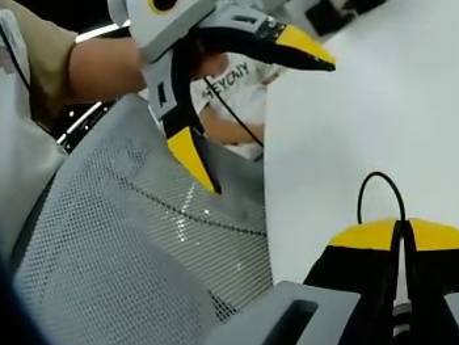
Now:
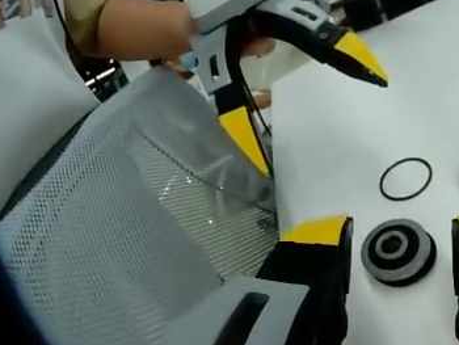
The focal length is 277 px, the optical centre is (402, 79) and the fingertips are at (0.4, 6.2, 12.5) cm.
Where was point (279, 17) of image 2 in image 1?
[222, 29]
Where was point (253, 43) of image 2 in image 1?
[204, 62]
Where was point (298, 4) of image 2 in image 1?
[237, 12]
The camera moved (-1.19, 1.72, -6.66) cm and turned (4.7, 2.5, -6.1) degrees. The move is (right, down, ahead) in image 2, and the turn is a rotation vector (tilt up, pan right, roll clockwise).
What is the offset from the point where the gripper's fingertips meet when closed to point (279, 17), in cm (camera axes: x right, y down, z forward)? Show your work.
Match in image 1: (222, 29)
Lens distortion: too large to triangulate
Depth by eye ~ 20.5 cm
Right of the camera ~ -9.9 cm
Down from the camera ~ -5.0 cm
Offset = (right, down, depth) - fingertips = (-9.9, -5.0, 20.5) - (0.4, 6.2, 12.5) = (-10.3, -11.2, 8.0) cm
Between the fingers? no
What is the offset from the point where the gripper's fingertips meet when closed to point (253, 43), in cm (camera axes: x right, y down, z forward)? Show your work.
Match in image 1: (204, 62)
Lens distortion: too large to triangulate
Depth by eye ~ 23.0 cm
Right of the camera ~ -13.8 cm
Down from the camera ~ -3.3 cm
Offset = (right, down, depth) - fingertips = (-13.8, -3.3, 23.0) - (0.4, 6.2, 12.5) = (-14.2, -9.5, 10.5) cm
Between the fingers? no
